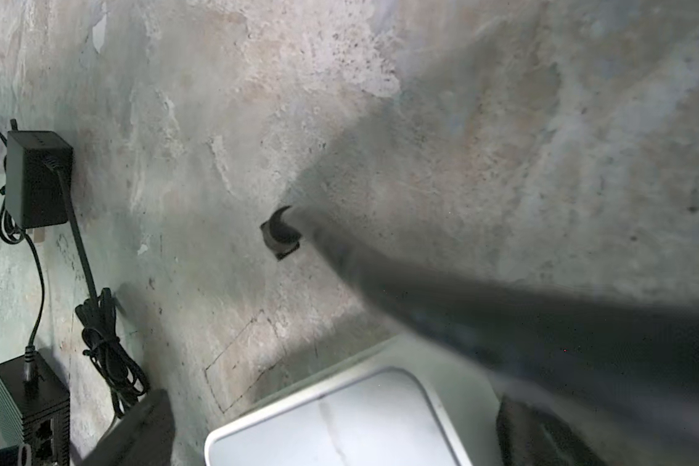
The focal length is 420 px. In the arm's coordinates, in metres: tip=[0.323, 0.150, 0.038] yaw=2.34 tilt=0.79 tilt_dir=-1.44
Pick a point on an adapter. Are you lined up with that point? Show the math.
Adapter: at (36, 206)
Spot straight below the gripper: (347, 398)
Gap right in the image: about -0.235 m
Gap up in the image: about 0.028 m
Image right, in the arm's axes = (cos(yaw), sin(yaw)) = (cos(2.34), sin(2.34)) = (-0.696, 0.718)
Image up, in the arm's axes = (-sin(yaw), cos(yaw)) = (-0.718, -0.696)
Move = gap right * image right + gap up * image up = -0.235 * (-0.696, 0.718) + 0.028 * (-0.718, -0.696) = (0.143, -0.188) m
Goal = tip + move = (0.323, 0.150) + (0.143, -0.188) = (0.466, -0.038) m
Length of the move = sqrt(0.143^2 + (-0.188)^2) = 0.236 m
Lined up (within 0.02 m)? 0.236 >= 0.02, so no
